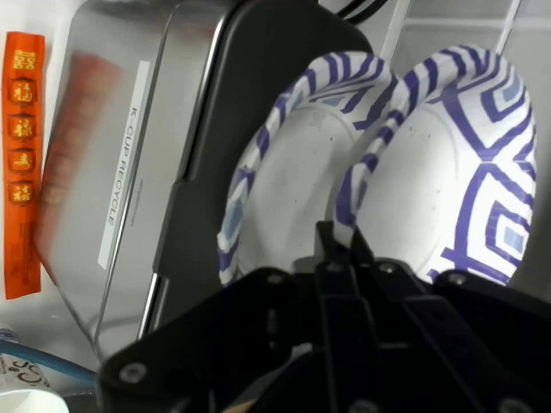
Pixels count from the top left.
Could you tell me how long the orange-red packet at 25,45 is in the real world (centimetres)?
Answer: Approx. 22.2 centimetres
